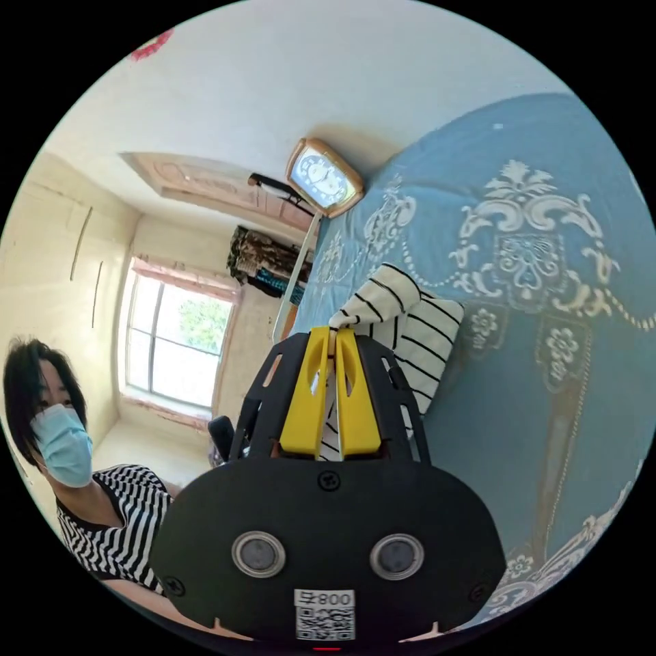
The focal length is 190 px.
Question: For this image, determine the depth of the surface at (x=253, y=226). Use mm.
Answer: It's 1917 mm away.

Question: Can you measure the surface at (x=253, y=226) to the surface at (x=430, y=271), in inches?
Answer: They're about 87.3 in apart.

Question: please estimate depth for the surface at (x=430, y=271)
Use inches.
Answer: It's 12.7 in away.

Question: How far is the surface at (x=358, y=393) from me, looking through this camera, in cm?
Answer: Roughly 7.6 cm from the viewpoint.

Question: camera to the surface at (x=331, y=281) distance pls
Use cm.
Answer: About 76.7 cm.

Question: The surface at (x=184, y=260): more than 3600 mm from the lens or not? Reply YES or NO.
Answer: NO.

